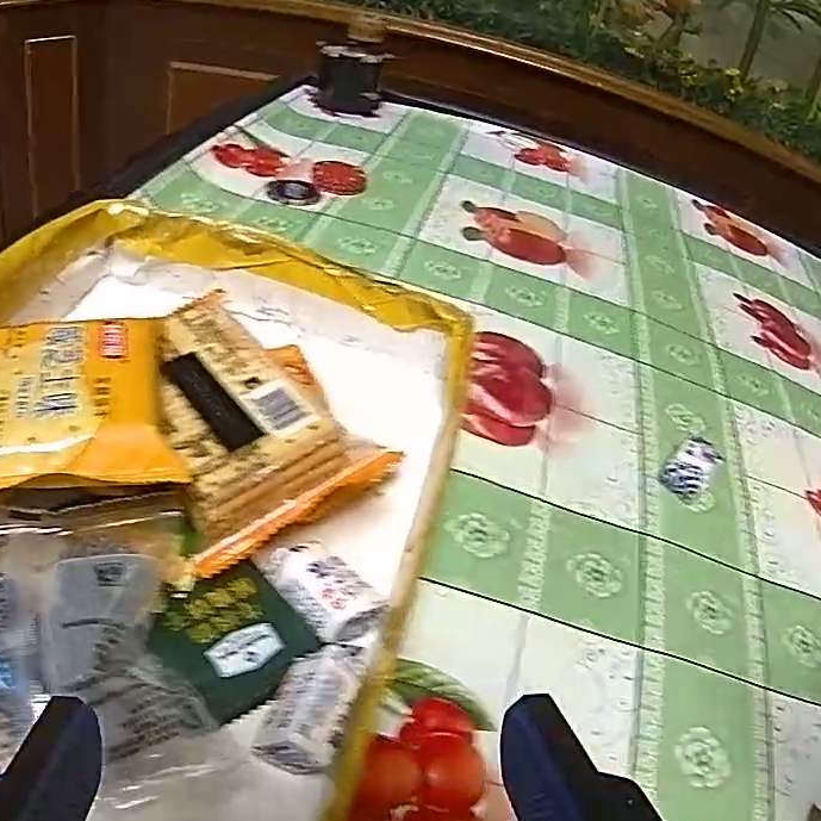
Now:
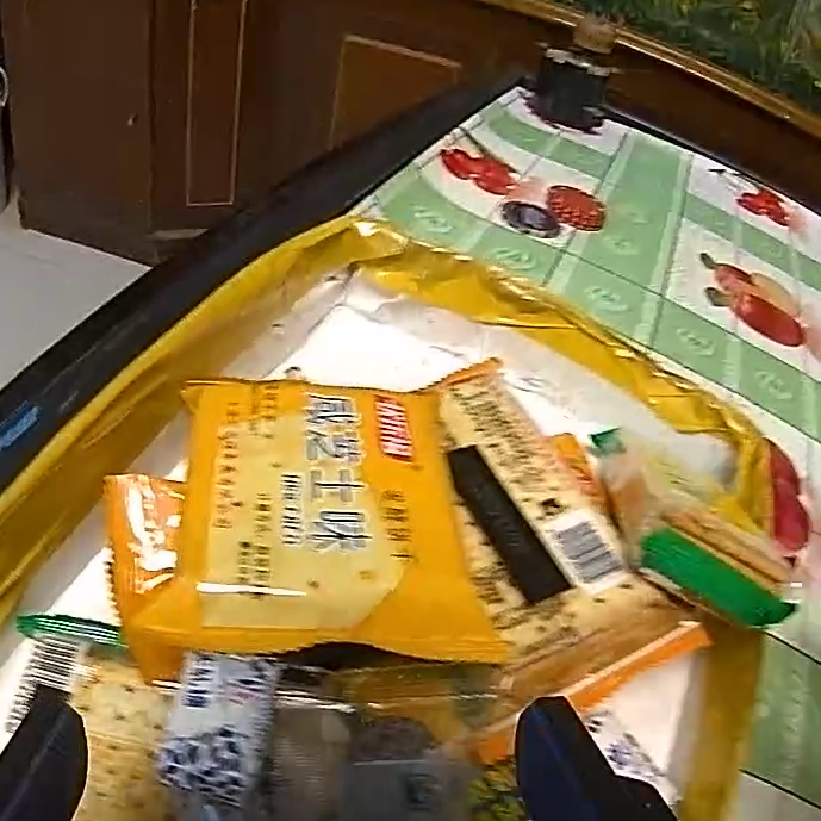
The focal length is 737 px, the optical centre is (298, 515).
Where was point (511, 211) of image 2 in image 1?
[276, 188]
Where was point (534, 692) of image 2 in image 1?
[236, 519]
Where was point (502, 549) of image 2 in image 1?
[210, 419]
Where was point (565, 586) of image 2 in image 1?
[259, 435]
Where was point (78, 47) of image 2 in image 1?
out of view
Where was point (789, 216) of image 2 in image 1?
[569, 163]
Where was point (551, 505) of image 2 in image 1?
[252, 382]
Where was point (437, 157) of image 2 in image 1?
[209, 152]
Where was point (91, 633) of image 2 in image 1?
out of view
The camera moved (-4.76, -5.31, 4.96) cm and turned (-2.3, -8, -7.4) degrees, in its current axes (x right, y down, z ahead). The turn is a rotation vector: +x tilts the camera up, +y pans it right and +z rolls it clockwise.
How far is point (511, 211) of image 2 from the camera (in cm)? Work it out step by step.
Same point in image 1: (276, 188)
Lens distortion: too large to triangulate
Estimated depth ≈ 38.7 cm
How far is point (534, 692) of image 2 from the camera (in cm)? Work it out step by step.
Same point in image 1: (236, 519)
Lens distortion: too large to triangulate
Estimated depth ≈ 17.5 cm
